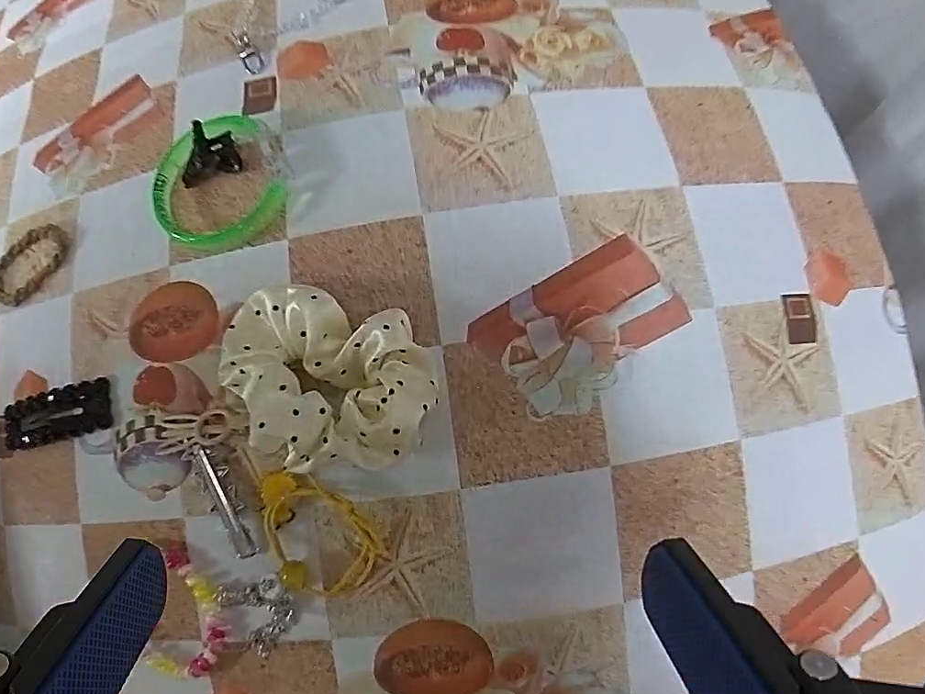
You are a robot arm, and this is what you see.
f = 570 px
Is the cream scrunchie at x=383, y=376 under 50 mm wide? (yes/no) No
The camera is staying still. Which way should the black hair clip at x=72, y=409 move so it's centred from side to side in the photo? right
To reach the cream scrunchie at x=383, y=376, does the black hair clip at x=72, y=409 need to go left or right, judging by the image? right
